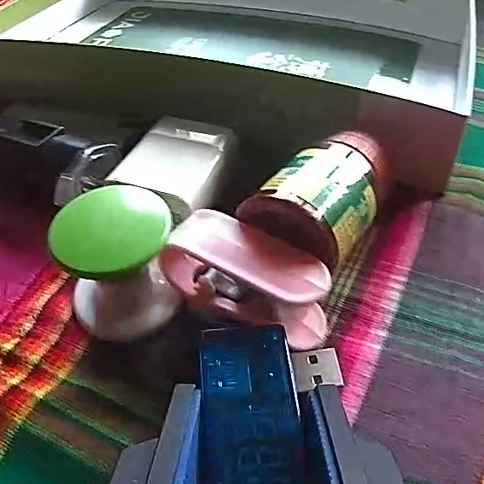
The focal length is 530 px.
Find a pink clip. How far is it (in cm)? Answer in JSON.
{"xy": [226, 265], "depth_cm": 13.0}
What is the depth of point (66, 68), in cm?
20.5
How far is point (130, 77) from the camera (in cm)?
19.7
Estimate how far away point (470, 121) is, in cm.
21.9
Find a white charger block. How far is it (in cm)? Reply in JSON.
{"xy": [178, 160], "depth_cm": 16.9}
